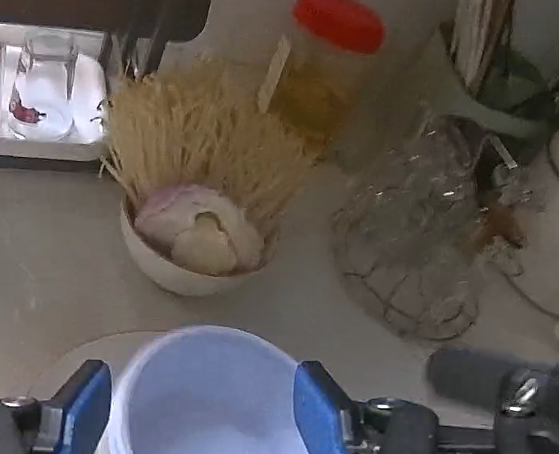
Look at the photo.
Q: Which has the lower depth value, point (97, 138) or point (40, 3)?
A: point (40, 3)
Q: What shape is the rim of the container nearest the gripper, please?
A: Its rim is round.
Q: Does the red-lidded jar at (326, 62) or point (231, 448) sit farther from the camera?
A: the red-lidded jar at (326, 62)
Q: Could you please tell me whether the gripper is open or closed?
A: It is open.
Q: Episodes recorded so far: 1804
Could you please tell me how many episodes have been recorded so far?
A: 1804 episodes.
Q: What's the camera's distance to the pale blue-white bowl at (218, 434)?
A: 327 millimetres
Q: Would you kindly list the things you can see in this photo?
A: I can see a pale blue-white bowl, a smaller bowl holding garlic or something like it, a bundle of thin dry strands, a jar with a red lid, a wire basket of clear items, a glass on a tray, and part of a plant pot.
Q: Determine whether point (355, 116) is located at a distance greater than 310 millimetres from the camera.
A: yep
